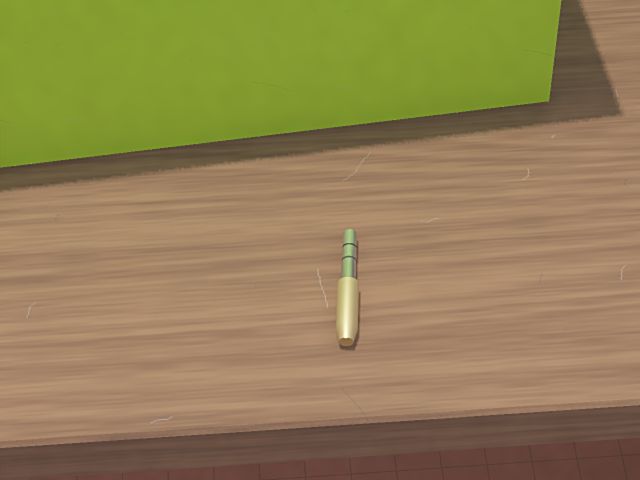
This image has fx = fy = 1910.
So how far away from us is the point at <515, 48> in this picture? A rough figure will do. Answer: 88 centimetres
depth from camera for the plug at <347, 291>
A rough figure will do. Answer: 83 centimetres
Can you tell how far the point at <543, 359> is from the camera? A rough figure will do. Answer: 81 centimetres
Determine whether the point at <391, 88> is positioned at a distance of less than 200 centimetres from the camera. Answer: yes
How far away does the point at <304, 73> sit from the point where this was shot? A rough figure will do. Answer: 87 centimetres
